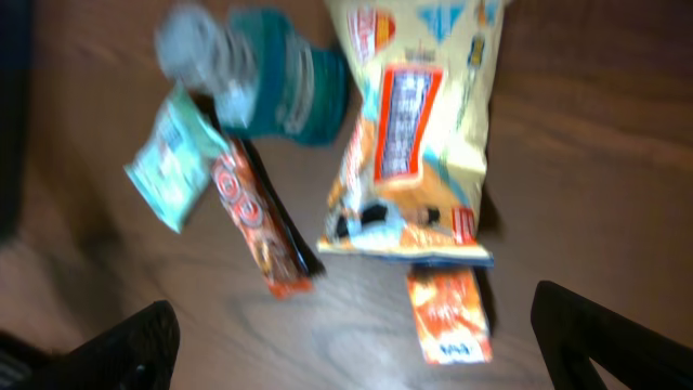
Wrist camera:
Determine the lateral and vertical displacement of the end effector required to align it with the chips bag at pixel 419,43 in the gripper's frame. Right 4.7 centimeters, up 6.5 centimeters
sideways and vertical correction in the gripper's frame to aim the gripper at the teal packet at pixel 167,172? Left 16.7 centimeters, down 4.8 centimeters
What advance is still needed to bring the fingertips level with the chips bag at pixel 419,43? About 16.7 centimeters
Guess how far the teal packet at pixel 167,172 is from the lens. About 32.9 centimeters
